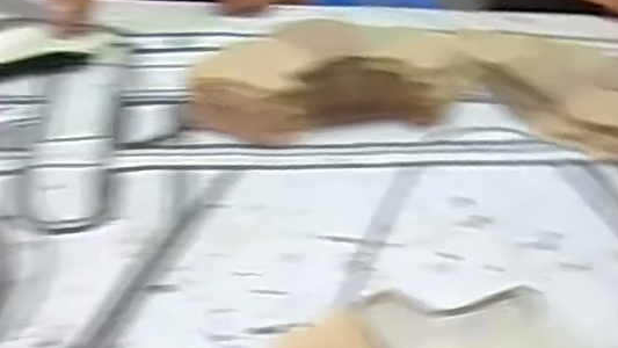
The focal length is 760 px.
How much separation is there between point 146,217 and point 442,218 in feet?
0.93

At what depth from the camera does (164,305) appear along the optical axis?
62.0 cm

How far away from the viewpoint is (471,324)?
49.2 cm

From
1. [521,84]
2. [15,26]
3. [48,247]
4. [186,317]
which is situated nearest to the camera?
[186,317]

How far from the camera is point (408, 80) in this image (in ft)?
2.97

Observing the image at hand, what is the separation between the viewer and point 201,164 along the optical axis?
2.642 ft

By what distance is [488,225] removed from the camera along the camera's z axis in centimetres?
73.3

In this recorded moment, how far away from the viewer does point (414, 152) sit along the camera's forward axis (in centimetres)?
85.9

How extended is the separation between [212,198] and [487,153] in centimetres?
33.2

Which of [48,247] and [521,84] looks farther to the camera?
[521,84]

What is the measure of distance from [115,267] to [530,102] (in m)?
0.59

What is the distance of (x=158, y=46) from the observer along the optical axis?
1077 mm

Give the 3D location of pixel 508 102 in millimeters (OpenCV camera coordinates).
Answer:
(268, -96, 1009)

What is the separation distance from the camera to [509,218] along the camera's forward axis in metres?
0.74

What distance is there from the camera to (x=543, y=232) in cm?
72.8

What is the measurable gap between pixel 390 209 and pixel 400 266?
0.289 ft

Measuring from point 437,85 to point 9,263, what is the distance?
520 mm

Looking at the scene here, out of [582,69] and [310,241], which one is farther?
[582,69]

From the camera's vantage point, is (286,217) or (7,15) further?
(7,15)

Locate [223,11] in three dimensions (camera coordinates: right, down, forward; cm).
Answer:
(-13.9, -26.3, 122.5)

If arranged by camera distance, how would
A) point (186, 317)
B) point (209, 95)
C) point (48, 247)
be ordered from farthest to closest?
point (209, 95) > point (48, 247) > point (186, 317)

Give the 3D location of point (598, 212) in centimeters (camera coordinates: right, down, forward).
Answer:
(29.9, 4.0, 77.3)

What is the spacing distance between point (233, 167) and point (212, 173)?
0.03 meters
